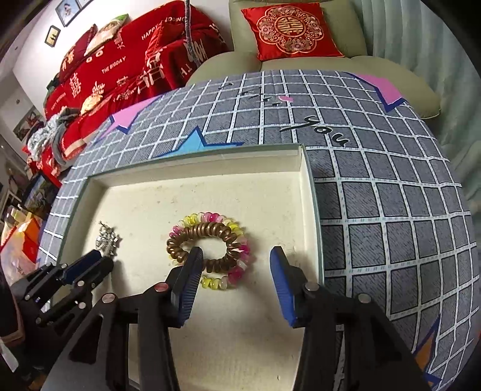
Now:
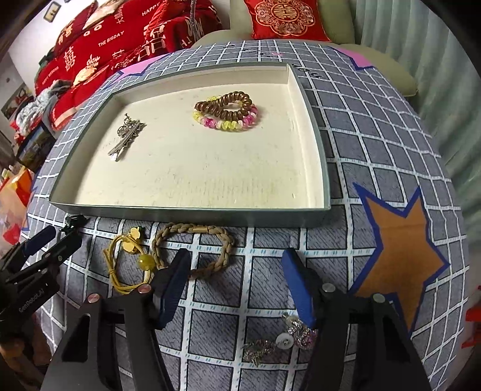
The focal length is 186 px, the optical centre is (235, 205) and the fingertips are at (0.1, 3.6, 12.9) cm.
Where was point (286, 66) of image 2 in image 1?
[297, 148]
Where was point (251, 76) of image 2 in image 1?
[247, 164]
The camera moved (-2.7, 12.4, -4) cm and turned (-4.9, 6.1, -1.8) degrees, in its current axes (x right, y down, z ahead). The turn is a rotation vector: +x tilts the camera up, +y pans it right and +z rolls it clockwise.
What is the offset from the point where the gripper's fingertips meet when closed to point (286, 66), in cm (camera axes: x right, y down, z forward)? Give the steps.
Same point in image 1: (297, 148)
Lens distortion: too large to triangulate
Depth by eye ≈ 18.6 cm
Right of the camera ≈ 6.7 cm
Down from the camera ≈ -18.3 cm
Offset = (right, down, depth) - fingertips = (6.7, -18.3, 18.6) - (0.1, 3.6, 12.9) = (6.6, -21.9, 5.7) cm
Between the fingers? no
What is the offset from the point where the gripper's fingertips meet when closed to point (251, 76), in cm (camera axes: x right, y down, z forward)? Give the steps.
Same point in image 1: (247, 164)
Lens distortion: too large to triangulate
Depth by eye ≈ 20.9 cm
Right of the camera ≈ 2.2 cm
Down from the camera ≈ -17.7 cm
Offset = (right, down, depth) - fingertips = (2.2, -17.7, 20.9) - (0.1, 3.6, 12.9) = (2.1, -21.3, 8.0) cm
Between the fingers? no
